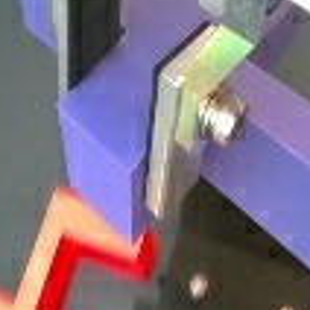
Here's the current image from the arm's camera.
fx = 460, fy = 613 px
How far into the scene is the spot at <305, 62>, counting from the camera?
a) 28.1 in
b) 13.4 in
b
How much distance separates the camera from the spot at <308, 197>?
a) 5.9 in
b) 3.2 in
c) 1.8 in
d) 1.0 in
a
Looking at this photo, what's the depth of the spot at <45, 168>?
a) 19.1 in
b) 13.6 in
c) 9.7 in
d) 6.9 in
b
From the camera's point of view, which is nearer: the spot at <24, 296> or the spot at <200, 53>?
a) the spot at <200, 53>
b) the spot at <24, 296>
a
I wonder if the spot at <127, 16> is further away from the camera than the spot at <235, 215>.
a) No
b) Yes
a
For the log: distance between the spot at <45, 168> and the spot at <24, 296>?
a) 12.5 in
b) 6.8 in
c) 3.7 in
c
